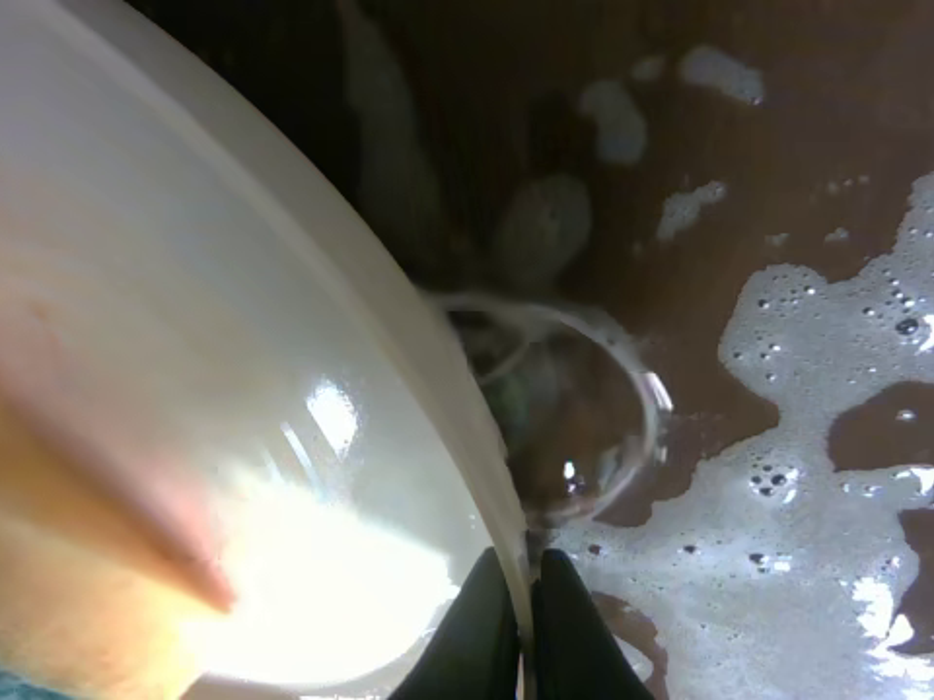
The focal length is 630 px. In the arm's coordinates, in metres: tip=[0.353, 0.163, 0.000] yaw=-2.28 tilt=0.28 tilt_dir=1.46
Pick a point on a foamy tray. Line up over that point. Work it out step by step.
Foamy tray: at (919, 391)
Where the gripper would land: (534, 539)
Offset right in the picture ≈ 0.045 m
Offset up in the picture ≈ 0.038 m
Picture right, in the arm's axes = (cos(yaw), sin(yaw)) = (cos(-2.28), sin(-2.28)) = (-0.651, -0.759)
Picture up, in the arm's axes = (-sin(yaw), cos(yaw)) = (0.759, -0.651)
Move = offset right · picture right + offset up · picture up = 0.045 · (-0.651, -0.759) + 0.038 · (0.759, -0.651) = (0.000, -0.059) m
New position = tip + move = (0.353, 0.163) + (0.000, -0.059) = (0.353, 0.104) m
Distance to move = √(0.000² + (-0.059)²) = 0.059 m
Lined up before moving (within 0.02 m)? 0.059 ≥ 0.02, so no
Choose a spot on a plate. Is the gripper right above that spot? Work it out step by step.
Plate: at (201, 331)
Where the gripper would land: (534, 539)
Offset right in the picture ≈ -0.046 m
Offset up in the picture ≈ 0.035 m
Picture right, in the arm's axes = (cos(yaw), sin(yaw)) = (cos(-2.28), sin(-2.28)) = (-0.651, -0.759)
Picture up, in the arm's axes = (-sin(yaw), cos(yaw)) = (0.759, -0.651)
Move = offset right · picture right + offset up · picture up = -0.046 · (-0.651, -0.759) + 0.035 · (0.759, -0.651) = (0.057, 0.012) m
New position = tip + move = (0.353, 0.163) + (0.057, 0.012) = (0.410, 0.175) m
Distance to move = √(0.057² + 0.012²) = 0.058 m
Lined up (within 0.02 m)? 0.058 ≥ 0.02, so no
